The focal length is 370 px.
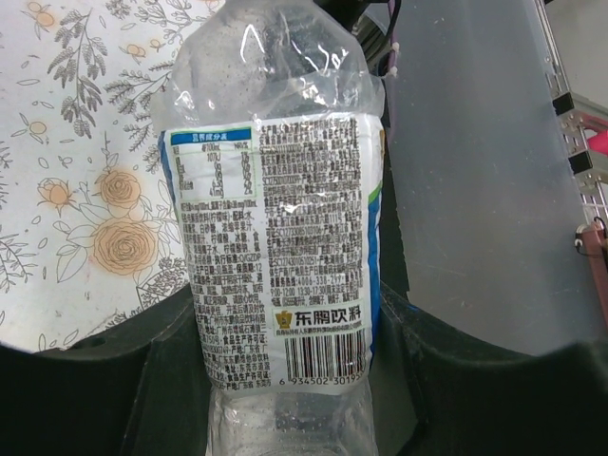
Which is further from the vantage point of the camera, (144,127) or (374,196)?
(144,127)

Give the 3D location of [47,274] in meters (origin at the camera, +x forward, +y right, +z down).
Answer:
(0.227, -0.153, 0.026)

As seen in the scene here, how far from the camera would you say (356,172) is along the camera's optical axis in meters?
0.089

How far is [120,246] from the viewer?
0.251 m

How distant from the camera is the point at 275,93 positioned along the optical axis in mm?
89

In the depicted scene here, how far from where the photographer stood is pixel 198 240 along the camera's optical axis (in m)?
0.091

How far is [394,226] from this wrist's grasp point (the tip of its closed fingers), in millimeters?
245

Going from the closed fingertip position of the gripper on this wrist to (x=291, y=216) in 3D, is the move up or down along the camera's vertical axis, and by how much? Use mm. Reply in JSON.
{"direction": "up", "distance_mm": 22}

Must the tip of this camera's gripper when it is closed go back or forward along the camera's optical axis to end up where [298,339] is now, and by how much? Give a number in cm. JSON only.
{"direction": "back", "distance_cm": 5.7}

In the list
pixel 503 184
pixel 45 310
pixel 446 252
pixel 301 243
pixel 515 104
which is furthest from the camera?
pixel 515 104

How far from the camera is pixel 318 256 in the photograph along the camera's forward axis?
0.090 meters

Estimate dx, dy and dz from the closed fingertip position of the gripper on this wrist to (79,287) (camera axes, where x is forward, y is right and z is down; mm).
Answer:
(84, -136, 17)

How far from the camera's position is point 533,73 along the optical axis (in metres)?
0.617

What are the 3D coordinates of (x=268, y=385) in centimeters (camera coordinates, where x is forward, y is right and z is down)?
(9.5, -0.7, 3.9)

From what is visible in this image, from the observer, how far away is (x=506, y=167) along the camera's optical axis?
19.62 inches

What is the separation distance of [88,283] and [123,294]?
22mm

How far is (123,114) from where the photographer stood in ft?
0.908

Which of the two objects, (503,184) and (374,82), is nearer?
(374,82)

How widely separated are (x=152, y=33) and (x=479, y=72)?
45.2cm

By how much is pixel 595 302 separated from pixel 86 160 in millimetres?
629

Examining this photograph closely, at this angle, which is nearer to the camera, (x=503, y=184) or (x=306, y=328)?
(x=306, y=328)

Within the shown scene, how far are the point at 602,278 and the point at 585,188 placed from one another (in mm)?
154

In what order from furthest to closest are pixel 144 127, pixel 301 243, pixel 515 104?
1. pixel 515 104
2. pixel 144 127
3. pixel 301 243

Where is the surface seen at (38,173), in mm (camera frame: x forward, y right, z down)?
(240, -168, -38)

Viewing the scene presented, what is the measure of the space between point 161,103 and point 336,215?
0.052 metres

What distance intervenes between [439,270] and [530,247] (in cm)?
17.7

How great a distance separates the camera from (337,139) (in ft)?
0.284
